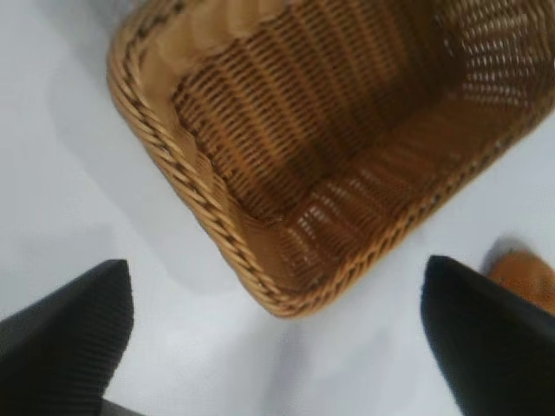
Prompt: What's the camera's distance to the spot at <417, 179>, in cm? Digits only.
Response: 30.0

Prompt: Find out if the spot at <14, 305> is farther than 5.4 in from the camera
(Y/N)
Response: Y.

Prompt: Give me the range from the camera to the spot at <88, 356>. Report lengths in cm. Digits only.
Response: 9.6

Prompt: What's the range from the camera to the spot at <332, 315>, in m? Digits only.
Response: 0.392

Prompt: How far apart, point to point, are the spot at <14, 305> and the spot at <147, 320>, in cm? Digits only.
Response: 8.8

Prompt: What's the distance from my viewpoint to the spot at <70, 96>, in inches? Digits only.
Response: 11.1

